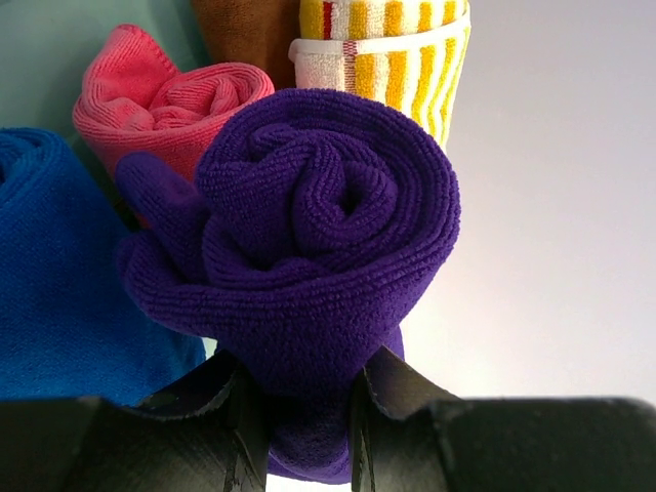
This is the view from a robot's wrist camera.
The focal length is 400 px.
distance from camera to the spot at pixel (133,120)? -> Roughly 16.1 centimeters
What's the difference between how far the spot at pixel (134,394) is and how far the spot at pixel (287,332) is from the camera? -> Roughly 7.9 centimeters
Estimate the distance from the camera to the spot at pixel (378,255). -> Roughly 8.6 centimeters
